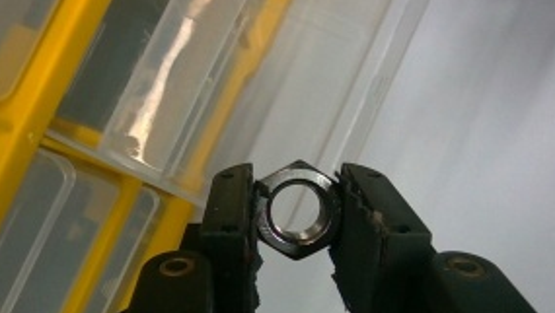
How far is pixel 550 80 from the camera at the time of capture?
341mm

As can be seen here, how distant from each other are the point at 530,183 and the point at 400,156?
99 mm

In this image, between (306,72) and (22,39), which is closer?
(22,39)

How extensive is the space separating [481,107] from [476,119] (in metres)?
0.010

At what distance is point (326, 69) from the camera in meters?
0.346

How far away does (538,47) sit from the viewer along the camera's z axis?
1.135 feet

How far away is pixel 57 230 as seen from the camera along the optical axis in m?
0.173

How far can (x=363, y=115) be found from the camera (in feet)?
1.106

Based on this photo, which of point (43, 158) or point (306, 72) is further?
point (306, 72)

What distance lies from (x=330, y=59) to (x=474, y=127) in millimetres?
123

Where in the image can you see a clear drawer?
[312, 70]

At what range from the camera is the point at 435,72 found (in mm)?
344

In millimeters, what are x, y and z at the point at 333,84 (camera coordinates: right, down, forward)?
(44, -57, 344)

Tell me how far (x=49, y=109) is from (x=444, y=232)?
28.5 cm

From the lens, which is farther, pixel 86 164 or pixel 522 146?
pixel 522 146

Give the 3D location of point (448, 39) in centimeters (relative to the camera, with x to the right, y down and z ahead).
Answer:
(13.5, -9.2, 34.8)

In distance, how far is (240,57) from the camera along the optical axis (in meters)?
0.320

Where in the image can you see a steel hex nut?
(296, 208)

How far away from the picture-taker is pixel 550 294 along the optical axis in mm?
312
